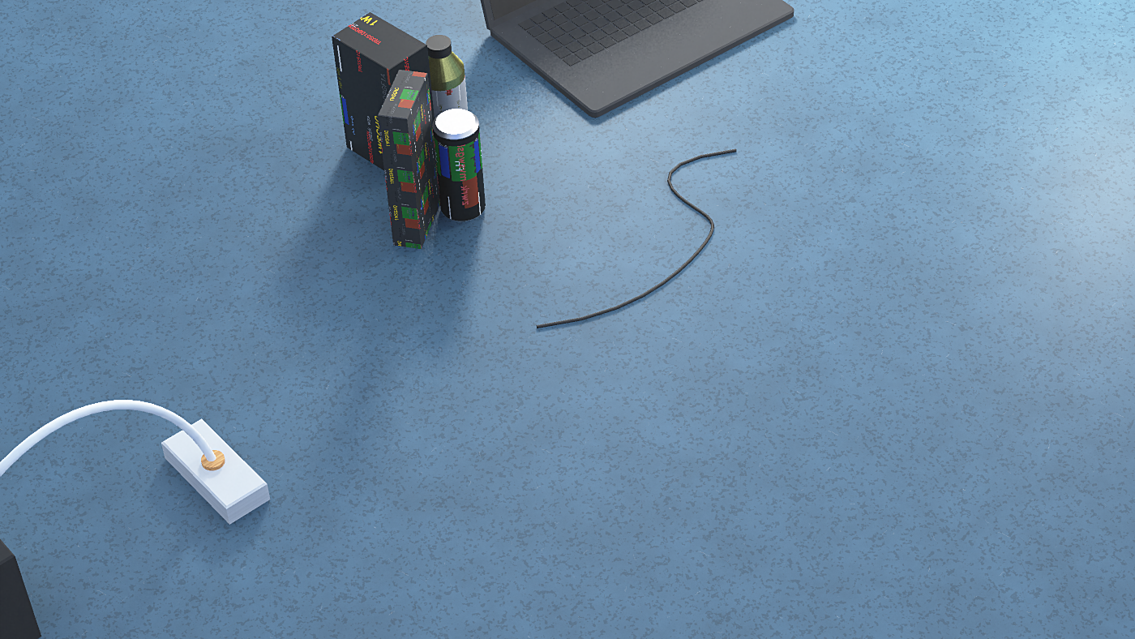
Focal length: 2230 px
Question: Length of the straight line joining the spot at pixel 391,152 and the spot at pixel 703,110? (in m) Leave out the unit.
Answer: 0.5

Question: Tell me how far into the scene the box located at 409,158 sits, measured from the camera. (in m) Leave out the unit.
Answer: 2.5

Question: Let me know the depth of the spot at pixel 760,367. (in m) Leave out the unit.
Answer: 2.4

